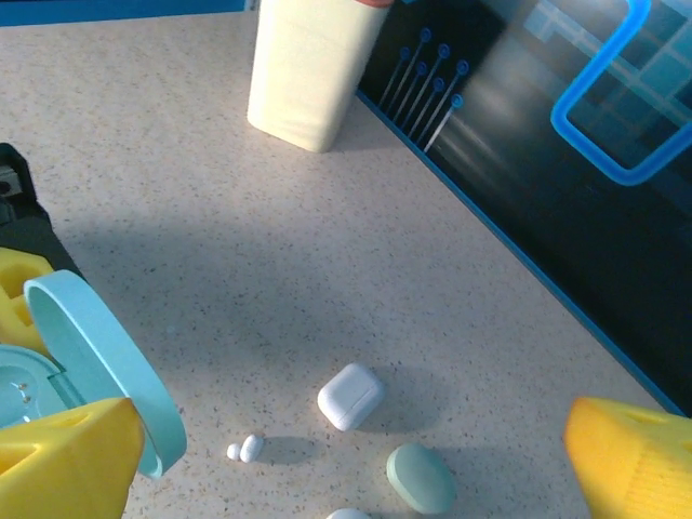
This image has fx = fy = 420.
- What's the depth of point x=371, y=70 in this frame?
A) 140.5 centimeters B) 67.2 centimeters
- B) 67.2 centimeters
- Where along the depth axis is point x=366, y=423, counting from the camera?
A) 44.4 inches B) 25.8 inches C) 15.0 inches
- C) 15.0 inches
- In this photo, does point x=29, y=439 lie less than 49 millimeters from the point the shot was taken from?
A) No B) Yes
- A) No
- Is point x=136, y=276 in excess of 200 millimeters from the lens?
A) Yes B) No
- A) Yes
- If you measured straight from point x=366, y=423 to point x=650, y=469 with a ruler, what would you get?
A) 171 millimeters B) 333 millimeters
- B) 333 millimeters
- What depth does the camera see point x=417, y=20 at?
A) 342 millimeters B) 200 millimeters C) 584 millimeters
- C) 584 millimeters
